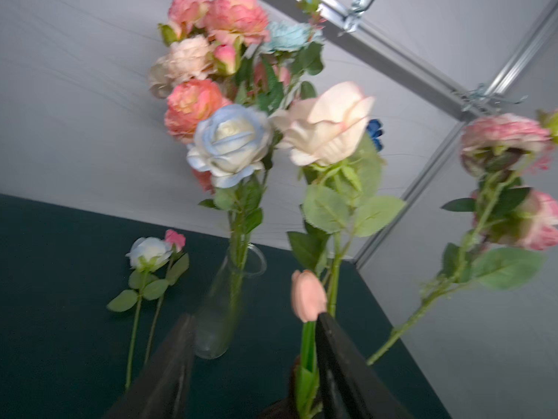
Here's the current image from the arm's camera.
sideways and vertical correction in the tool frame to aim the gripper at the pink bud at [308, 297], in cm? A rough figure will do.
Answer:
Right 5 centimeters, down 11 centimeters
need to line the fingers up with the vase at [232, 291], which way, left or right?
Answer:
Left
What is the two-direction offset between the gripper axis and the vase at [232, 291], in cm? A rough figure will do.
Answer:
Left 3 centimeters, down 22 centimeters
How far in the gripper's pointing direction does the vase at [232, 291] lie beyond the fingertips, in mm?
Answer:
215 millimeters
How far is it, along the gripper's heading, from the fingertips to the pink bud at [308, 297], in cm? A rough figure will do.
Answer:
11 centimeters
